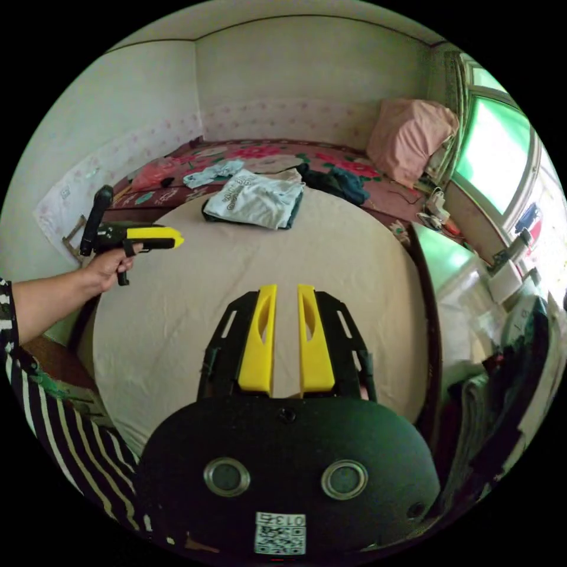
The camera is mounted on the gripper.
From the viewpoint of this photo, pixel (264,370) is 6.4 cm away.
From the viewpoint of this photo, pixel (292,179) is 62.8 cm away.
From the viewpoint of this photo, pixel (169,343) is 26.8 cm away.
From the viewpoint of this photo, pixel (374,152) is 106.0 cm away.
